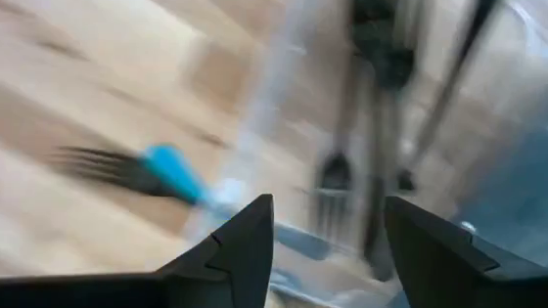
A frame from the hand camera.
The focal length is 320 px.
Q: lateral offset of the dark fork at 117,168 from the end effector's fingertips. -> 5.3 inches to the left.
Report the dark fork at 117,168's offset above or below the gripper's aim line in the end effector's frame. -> 1.0 inches down.
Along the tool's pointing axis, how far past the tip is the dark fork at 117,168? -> 3.6 inches.
